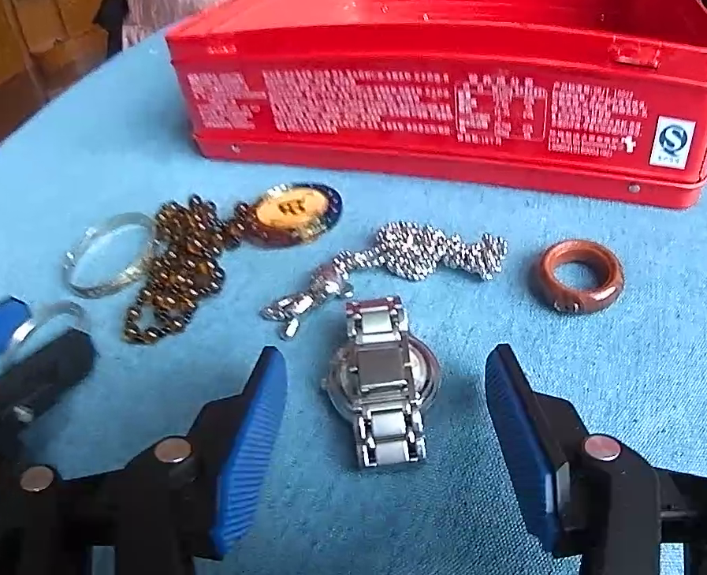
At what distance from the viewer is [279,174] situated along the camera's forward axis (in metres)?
0.218

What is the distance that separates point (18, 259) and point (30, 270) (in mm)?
18

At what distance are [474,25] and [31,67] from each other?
12.021 ft

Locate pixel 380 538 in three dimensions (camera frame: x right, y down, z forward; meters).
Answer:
(0.006, 0.061, 0.106)

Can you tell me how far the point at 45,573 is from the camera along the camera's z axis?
0.158 ft

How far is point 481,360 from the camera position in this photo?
0.136m

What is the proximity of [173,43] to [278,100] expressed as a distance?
6.1cm

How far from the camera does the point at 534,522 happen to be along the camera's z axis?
6.8cm

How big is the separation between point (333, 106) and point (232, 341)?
0.101 meters

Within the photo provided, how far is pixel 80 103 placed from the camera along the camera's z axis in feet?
1.159

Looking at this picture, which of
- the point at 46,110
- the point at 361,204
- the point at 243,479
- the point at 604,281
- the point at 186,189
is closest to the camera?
the point at 243,479

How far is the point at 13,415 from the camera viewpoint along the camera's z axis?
0.113 m

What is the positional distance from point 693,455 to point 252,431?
11.0cm

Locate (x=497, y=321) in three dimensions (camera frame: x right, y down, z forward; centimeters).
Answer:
(4.4, 1.1, 14.4)

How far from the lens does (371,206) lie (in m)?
0.191

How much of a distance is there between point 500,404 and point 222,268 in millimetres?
114

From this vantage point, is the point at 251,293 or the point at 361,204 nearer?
the point at 251,293

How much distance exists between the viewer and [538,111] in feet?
0.511

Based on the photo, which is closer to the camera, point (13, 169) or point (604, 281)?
point (604, 281)

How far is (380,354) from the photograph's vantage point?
125 mm

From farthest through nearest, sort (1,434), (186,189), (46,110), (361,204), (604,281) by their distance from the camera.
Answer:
(46,110) → (186,189) → (361,204) → (604,281) → (1,434)

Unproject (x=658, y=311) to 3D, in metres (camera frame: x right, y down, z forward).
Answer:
(0.097, 0.010, 0.133)

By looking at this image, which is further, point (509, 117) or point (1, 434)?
point (509, 117)
